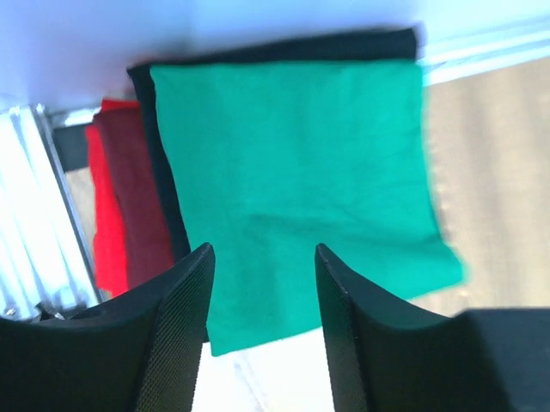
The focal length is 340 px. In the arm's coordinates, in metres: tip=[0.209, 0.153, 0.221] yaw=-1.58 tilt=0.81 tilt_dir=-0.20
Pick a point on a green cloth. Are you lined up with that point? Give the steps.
Green cloth: at (293, 156)
Going straight down, the gripper lands at: (242, 224)
Error right in the image ≈ 0.041 m
Error up in the image ≈ 0.050 m
Image right, in the arm's axes = (cos(yaw), sin(yaw)) = (cos(-1.58), sin(-1.58)) = (-0.009, -1.000)
Image up, in the arm's axes = (-sin(yaw), cos(yaw)) = (1.000, -0.009)
Move = error right · image right + error up · image up = 0.041 · (-0.009, -1.000) + 0.050 · (1.000, -0.009) = (0.050, -0.041) m
Goal = tip + move = (0.209, 0.153) + (0.050, -0.041) = (0.259, 0.112) m
Length of the move = √(0.050² + (-0.041)²) = 0.065 m
Lined up (within 0.02 m)? 0.065 ≥ 0.02, so no
